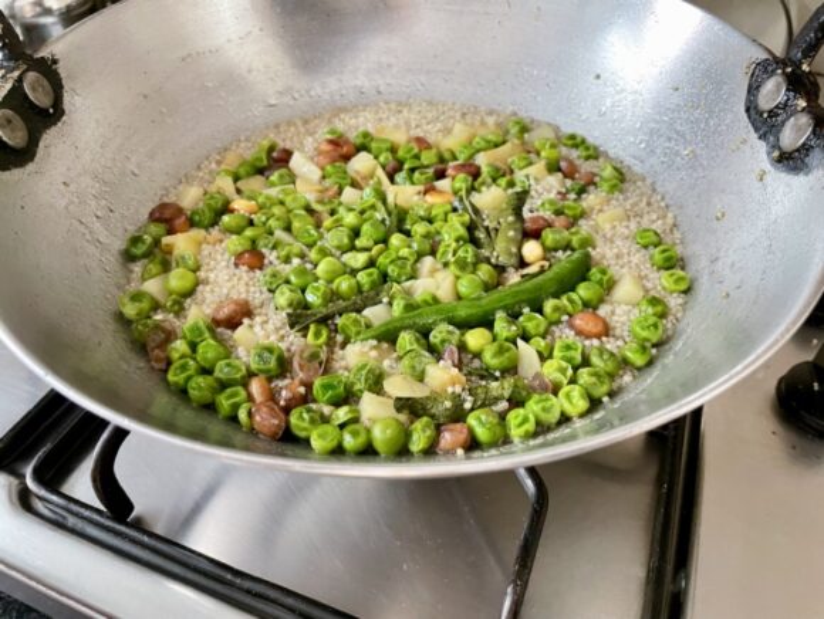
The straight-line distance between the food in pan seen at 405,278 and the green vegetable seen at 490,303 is 3.2 cm.
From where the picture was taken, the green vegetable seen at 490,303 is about 35.4 cm away.
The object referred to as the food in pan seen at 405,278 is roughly 17.8 cm long.
